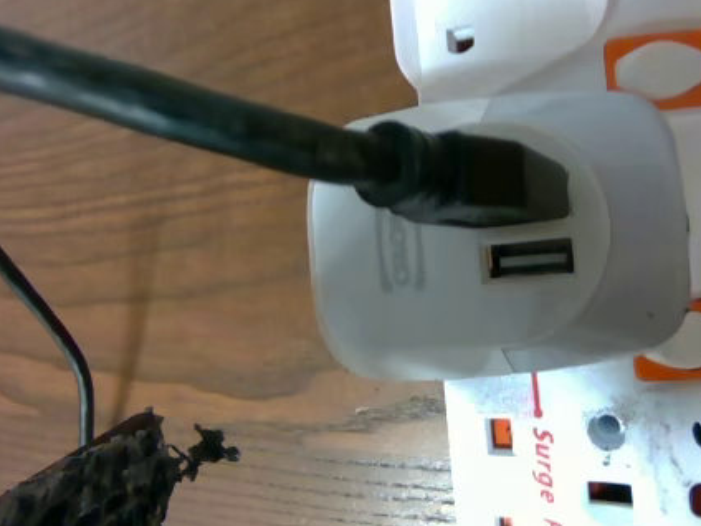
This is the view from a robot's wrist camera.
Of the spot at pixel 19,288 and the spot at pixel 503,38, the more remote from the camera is the spot at pixel 19,288.
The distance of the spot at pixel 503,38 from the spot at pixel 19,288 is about 6.4 inches.
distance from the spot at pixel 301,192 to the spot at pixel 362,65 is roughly 1.8 inches
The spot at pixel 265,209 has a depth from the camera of 7.3 inches.
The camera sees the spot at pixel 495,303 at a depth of 3.4 inches.
